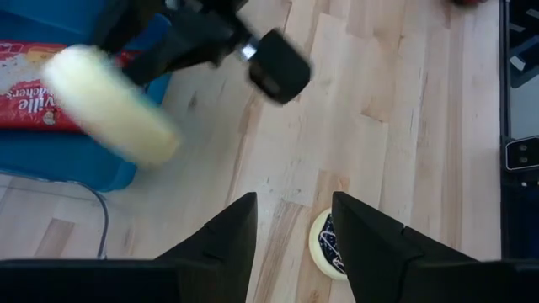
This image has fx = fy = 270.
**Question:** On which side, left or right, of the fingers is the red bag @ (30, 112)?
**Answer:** left

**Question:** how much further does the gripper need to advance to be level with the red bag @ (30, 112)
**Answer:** 168 millimetres

